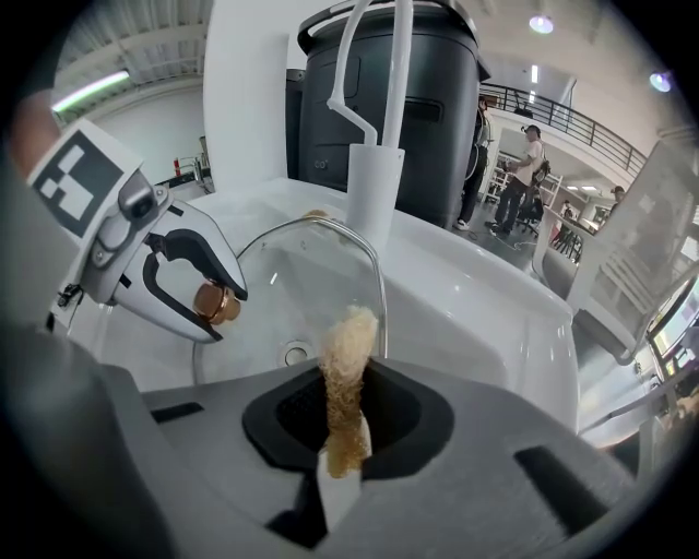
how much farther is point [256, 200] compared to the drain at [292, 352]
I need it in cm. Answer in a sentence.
With the drain at [292, 352] set to zero depth, point [256, 200] sits at 12.8 cm.
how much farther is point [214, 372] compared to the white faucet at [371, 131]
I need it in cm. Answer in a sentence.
With the white faucet at [371, 131] set to zero depth, point [214, 372] sits at 6.7 cm.
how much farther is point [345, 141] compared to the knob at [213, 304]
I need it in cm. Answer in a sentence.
With the knob at [213, 304] set to zero depth, point [345, 141] sits at 27.3 cm.
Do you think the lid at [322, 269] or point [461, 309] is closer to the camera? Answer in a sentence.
Looking at the lid at [322, 269] and point [461, 309], the camera sits closer to point [461, 309].
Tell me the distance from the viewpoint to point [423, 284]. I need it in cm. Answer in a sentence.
The z-distance from the camera to point [423, 284] is 16.0 cm.
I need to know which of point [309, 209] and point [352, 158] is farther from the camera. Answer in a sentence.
In this photo, of point [309, 209] and point [352, 158], the more distant one is point [309, 209].
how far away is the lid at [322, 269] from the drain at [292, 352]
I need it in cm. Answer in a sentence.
The estimated distance from the lid at [322, 269] to the drain at [292, 352] is 15.6 cm.
